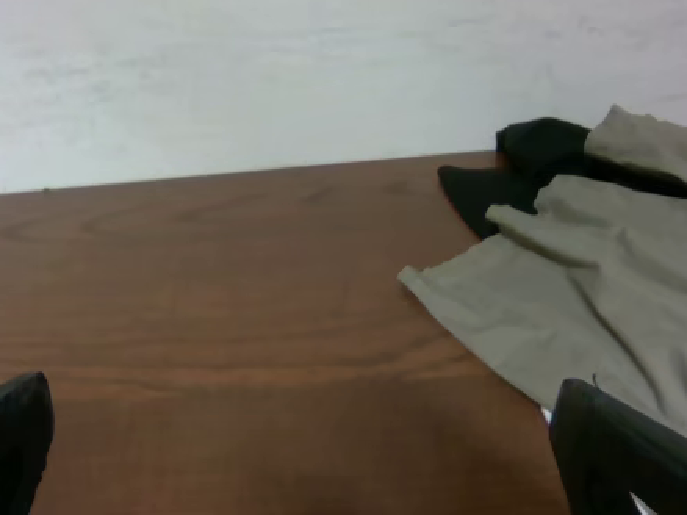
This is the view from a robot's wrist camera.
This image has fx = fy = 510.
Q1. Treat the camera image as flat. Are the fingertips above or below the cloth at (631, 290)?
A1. Below.

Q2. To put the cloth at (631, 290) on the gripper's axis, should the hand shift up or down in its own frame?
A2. Down.

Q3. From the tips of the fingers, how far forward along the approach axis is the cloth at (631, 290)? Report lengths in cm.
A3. About 18.8 cm.

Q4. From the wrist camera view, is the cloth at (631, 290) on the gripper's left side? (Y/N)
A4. N.

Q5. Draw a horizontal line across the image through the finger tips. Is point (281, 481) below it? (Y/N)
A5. Y.

